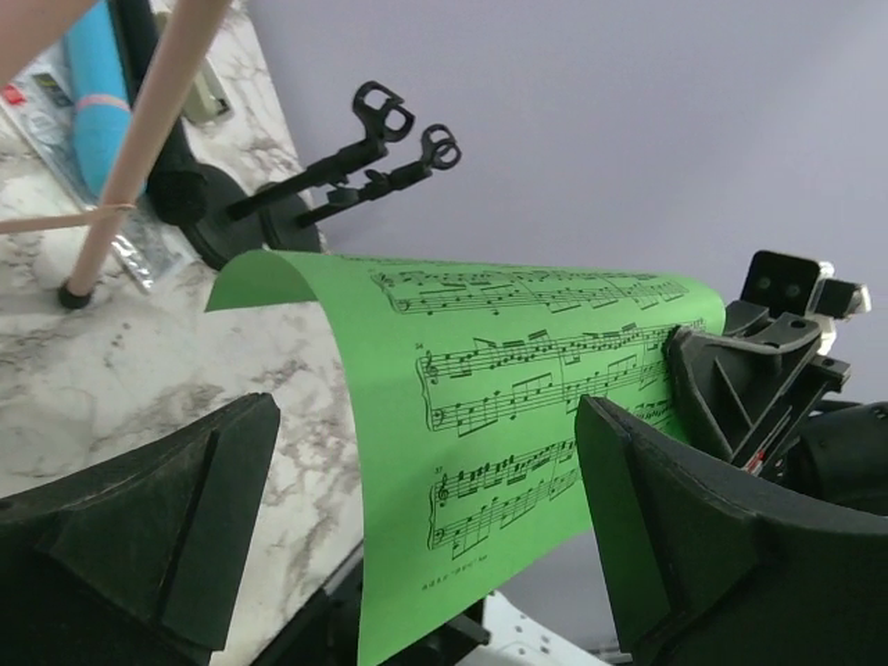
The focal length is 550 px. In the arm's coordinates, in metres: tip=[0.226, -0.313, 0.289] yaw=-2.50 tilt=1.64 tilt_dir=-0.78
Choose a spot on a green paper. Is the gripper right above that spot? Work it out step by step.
Green paper: at (469, 360)
Spot straight below the gripper: (384, 421)
Gap right in the image ≈ 0.013 m
Gap up in the image ≈ 0.028 m
Image right, in the arm's axes = (cos(yaw), sin(yaw)) = (cos(-2.50), sin(-2.50)) = (-0.801, -0.598)
Image up, in the arm's axes = (-sin(yaw), cos(yaw)) = (0.598, -0.801)
Move = gap right × image right + gap up × image up = 0.013 × (-0.801, -0.598) + 0.028 × (0.598, -0.801) = (0.006, -0.030) m
Goal = tip + move = (0.226, -0.313) + (0.006, -0.030) = (0.232, -0.343) m
Distance to move = √(0.006² + (-0.030)²) = 0.031 m
Lined up (within 0.02 m)? 0.031 ≥ 0.02, so no
